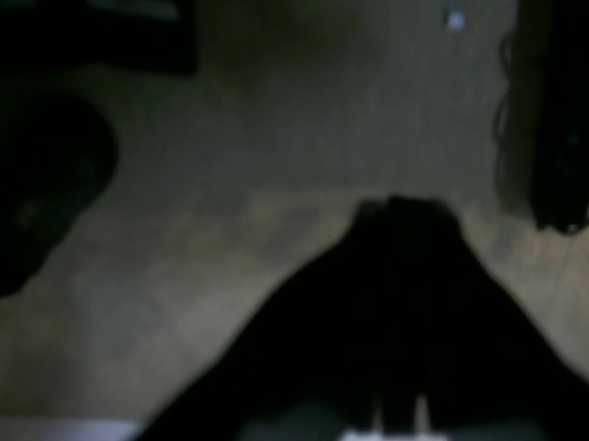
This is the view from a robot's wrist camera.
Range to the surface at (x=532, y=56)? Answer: 0.55m
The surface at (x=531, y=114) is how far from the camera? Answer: 0.59m
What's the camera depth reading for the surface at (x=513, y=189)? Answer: 0.64m
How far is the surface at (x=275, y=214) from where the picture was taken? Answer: 0.74m
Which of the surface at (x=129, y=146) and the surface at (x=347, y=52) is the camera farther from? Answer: the surface at (x=129, y=146)
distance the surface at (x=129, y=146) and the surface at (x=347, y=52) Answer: 0.30m
